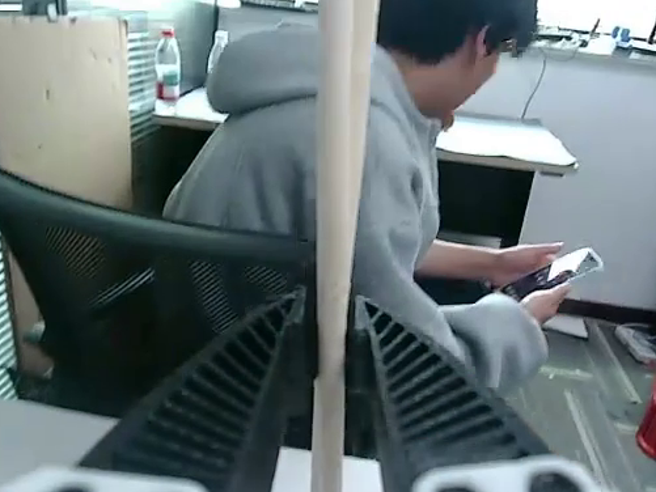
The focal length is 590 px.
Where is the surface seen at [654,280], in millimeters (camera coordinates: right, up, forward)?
(1225, -131, 2170)

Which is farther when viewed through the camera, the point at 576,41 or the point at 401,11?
the point at 576,41

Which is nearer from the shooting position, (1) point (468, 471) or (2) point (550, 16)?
(1) point (468, 471)

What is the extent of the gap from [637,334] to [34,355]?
208.8 cm

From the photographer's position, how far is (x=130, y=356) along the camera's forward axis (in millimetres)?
765

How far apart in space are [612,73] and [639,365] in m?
1.028

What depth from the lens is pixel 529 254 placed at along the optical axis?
3.021ft

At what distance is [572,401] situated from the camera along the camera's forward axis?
1.844 metres

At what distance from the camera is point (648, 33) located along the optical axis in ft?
6.480

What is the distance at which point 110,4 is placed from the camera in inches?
55.41

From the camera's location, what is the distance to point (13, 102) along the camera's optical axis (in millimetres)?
1093

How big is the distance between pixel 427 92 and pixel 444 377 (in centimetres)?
70.5

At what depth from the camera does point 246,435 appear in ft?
0.296

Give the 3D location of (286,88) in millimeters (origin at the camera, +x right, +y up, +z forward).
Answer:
(-44, 167, 621)

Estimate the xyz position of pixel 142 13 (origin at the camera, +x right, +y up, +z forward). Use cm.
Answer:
(-48.7, 61.1, 156.2)

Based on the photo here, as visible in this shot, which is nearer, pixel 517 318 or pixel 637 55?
pixel 517 318

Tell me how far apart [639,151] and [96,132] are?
68.37 inches

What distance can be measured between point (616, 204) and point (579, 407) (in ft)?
2.482

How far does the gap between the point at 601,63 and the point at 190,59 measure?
4.502 ft

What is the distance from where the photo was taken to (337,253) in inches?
4.99

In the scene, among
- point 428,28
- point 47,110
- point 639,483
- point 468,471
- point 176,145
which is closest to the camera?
point 468,471

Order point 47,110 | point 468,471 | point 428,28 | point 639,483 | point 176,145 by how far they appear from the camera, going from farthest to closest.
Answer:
1. point 176,145
2. point 639,483
3. point 47,110
4. point 428,28
5. point 468,471

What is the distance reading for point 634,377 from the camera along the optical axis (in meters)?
1.990
